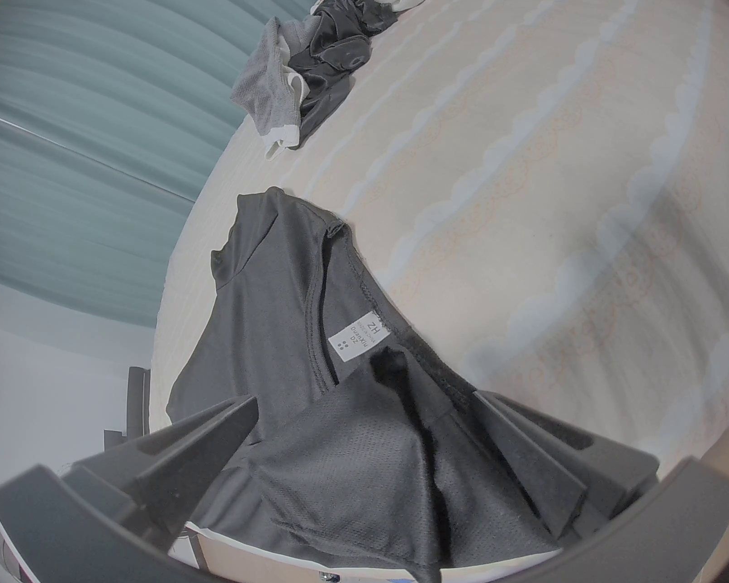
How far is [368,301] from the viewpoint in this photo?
0.477 ft

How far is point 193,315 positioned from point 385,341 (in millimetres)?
493

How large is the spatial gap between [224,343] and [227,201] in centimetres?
38.3

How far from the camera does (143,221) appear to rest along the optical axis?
4.110ft

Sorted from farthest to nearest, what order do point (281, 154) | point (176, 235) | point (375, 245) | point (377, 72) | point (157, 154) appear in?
point (176, 235), point (157, 154), point (281, 154), point (377, 72), point (375, 245)

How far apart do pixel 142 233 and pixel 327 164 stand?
1.99 metres

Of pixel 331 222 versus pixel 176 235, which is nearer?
pixel 331 222

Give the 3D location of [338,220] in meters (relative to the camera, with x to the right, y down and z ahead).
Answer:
(-0.020, -0.054, 0.173)

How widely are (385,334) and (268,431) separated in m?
0.14

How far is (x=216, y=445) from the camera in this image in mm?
62

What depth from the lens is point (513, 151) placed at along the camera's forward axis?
10.7 cm

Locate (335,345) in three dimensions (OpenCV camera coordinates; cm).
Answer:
(-1.7, 3.1, 13.4)

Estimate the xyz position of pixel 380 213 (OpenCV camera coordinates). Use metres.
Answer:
(0.011, -0.055, 0.161)

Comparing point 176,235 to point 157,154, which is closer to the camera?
point 157,154

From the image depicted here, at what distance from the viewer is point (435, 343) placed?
0.12 metres

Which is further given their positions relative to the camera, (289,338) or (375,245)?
(289,338)

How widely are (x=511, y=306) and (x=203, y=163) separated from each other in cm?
177.2

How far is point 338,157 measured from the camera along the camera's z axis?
216 mm

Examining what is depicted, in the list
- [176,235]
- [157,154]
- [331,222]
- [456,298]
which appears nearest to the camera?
[456,298]

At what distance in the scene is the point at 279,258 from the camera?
229 millimetres

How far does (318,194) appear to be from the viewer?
220 mm

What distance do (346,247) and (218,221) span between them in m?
0.49

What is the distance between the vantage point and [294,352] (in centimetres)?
17.8
